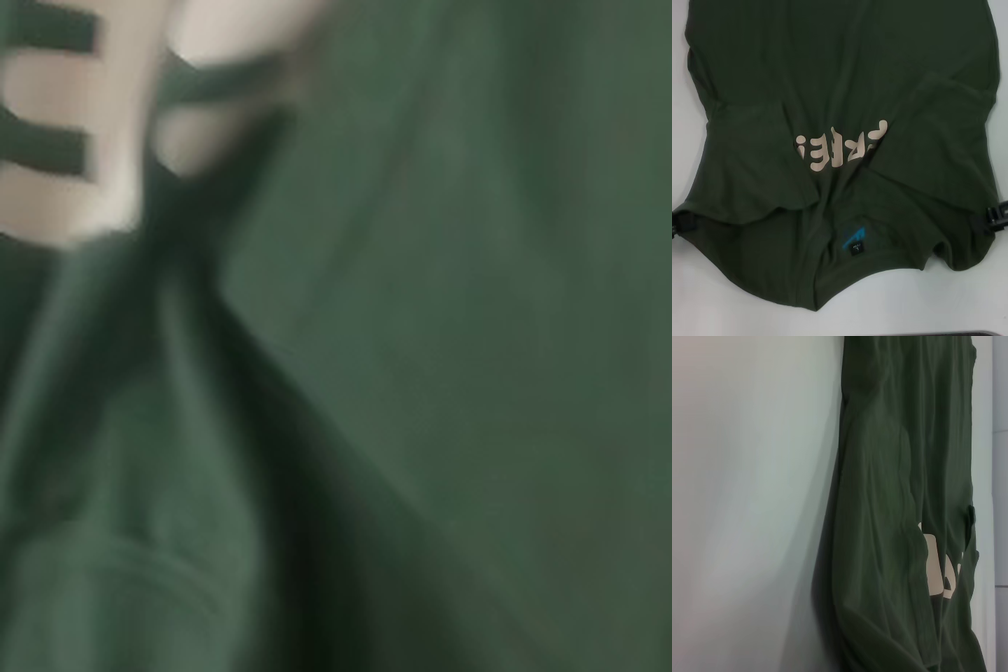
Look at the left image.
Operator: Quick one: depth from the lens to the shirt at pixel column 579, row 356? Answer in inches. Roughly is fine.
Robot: 9
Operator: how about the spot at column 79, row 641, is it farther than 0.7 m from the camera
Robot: No
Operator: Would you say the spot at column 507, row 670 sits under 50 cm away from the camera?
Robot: Yes
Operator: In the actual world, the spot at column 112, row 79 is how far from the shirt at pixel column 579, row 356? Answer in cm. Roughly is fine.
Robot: 12
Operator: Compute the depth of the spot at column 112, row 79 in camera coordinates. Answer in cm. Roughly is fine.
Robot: 32
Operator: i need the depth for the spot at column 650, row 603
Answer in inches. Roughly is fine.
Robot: 9
